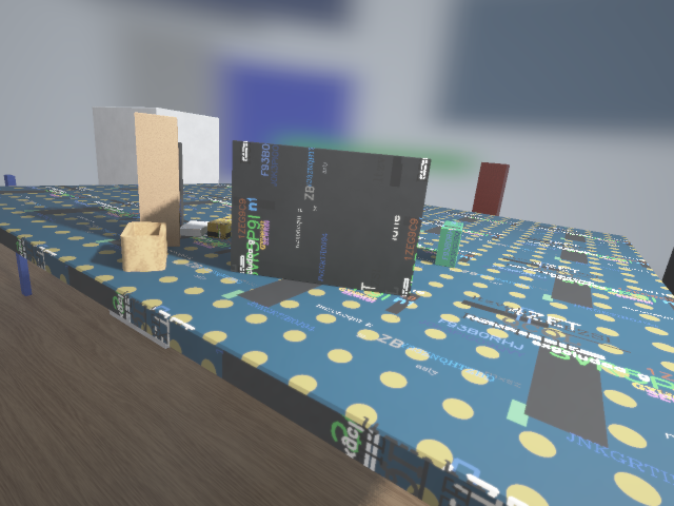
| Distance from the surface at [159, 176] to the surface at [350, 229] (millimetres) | 280 |
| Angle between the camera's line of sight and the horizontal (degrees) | 15 |
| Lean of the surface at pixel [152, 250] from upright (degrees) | 0 |
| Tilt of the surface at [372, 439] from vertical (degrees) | 0 |
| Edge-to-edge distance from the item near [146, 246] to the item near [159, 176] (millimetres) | 23 |
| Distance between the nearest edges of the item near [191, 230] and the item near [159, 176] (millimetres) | 6 |
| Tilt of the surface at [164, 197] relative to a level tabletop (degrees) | 90 |
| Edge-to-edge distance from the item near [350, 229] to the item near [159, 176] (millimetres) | 111 |
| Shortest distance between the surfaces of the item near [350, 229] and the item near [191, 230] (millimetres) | 122 |
